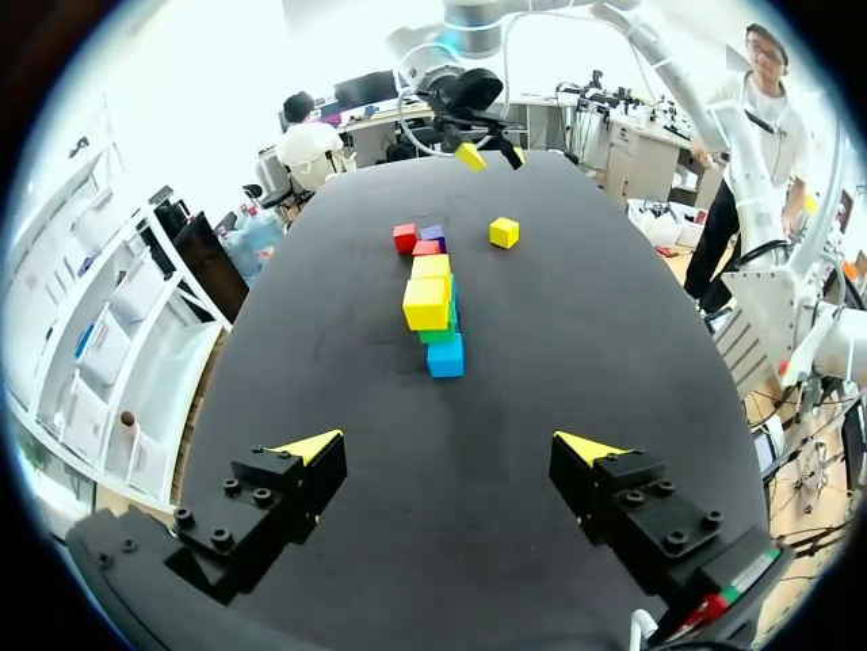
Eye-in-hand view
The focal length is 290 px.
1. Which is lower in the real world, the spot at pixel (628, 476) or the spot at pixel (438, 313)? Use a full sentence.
Of the spot at pixel (628, 476) and the spot at pixel (438, 313), the spot at pixel (438, 313) is lower.
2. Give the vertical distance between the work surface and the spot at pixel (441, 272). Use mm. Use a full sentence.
Measured up from the work surface, the spot at pixel (441, 272) is at 89 mm.
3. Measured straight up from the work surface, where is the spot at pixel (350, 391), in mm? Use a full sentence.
Relative to the work surface, the height of the spot at pixel (350, 391) is 0 mm.
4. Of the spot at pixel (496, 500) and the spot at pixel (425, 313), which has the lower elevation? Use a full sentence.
Of the spot at pixel (496, 500) and the spot at pixel (425, 313), the spot at pixel (496, 500) is lower.
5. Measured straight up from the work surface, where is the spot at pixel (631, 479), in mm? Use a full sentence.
Relative to the work surface, the height of the spot at pixel (631, 479) is 159 mm.
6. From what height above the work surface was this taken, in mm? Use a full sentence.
The camera is 236 mm above the work surface.
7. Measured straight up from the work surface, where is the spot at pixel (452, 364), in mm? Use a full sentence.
Relative to the work surface, the height of the spot at pixel (452, 364) is 21 mm.
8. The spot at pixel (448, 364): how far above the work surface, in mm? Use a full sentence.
Measured up from the work surface, the spot at pixel (448, 364) is at 21 mm.
